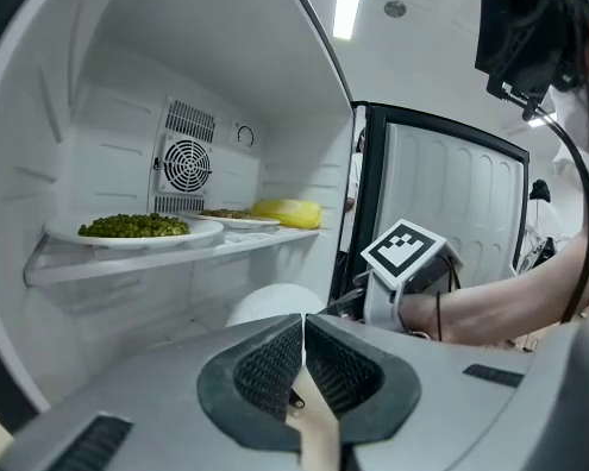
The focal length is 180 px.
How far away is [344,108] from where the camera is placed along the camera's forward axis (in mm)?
270

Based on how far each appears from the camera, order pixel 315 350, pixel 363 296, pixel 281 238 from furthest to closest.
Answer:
pixel 281 238 > pixel 363 296 > pixel 315 350

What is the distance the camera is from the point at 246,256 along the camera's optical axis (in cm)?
41.3

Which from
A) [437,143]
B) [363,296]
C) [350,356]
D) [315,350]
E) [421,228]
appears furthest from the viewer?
[437,143]

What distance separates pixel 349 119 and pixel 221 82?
23.2 centimetres

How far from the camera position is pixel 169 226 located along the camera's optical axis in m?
0.127

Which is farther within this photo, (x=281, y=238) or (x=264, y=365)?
(x=281, y=238)

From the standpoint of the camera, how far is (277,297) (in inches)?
9.22

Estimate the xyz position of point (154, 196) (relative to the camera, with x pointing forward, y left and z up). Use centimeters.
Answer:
(21.7, 20.2, 5.3)

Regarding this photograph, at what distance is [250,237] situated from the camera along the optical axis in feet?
0.634

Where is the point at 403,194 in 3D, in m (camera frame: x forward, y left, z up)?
(0.288, -0.198, 0.073)

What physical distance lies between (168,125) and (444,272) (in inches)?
15.54

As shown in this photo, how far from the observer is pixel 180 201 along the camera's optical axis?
25.2cm

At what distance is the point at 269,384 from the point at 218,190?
31.4cm

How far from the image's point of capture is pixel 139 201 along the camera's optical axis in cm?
20.2

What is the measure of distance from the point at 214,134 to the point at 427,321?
396mm

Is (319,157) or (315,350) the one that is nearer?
(315,350)

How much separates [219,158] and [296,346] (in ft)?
1.055

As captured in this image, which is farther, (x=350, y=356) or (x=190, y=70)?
(x=190, y=70)

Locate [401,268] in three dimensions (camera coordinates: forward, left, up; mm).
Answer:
(141, -93, -30)

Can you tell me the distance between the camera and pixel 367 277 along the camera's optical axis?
0.169 meters

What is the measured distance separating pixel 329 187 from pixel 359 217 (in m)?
0.080

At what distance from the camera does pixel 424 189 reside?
0.914ft
